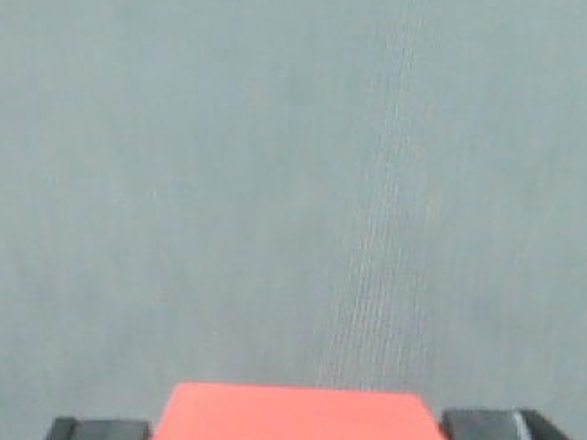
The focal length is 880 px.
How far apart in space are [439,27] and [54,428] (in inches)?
16.00

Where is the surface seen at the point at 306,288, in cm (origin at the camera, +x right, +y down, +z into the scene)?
(0.6, 2.9, 36.4)

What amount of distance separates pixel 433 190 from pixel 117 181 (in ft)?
0.472

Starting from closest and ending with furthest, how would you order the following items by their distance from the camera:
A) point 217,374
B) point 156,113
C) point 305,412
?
point 305,412 → point 217,374 → point 156,113

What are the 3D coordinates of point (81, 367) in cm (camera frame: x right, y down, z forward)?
(-8.0, 5.6, 33.4)

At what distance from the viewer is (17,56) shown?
0.447 m

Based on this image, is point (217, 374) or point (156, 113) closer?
point (217, 374)

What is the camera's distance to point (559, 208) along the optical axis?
40.3 cm

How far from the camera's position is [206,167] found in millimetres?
405

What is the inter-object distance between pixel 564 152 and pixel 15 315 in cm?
26.2

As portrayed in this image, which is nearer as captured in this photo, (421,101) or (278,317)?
(278,317)

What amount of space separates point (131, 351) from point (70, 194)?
0.088 m

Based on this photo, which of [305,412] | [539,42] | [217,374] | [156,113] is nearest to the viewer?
[305,412]

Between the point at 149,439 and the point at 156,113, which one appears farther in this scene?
the point at 156,113

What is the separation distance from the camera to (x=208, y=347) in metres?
0.343

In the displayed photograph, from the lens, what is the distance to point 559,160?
16.67 inches

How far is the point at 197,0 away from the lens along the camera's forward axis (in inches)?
19.12

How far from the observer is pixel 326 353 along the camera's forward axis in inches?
13.60

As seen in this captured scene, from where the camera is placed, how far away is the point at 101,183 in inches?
15.54

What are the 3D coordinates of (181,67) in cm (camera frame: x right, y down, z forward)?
(-5.7, -7.8, 45.0)

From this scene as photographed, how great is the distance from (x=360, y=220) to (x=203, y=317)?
8.5 cm

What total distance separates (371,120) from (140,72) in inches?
4.67

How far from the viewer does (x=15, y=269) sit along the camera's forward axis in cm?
36.1
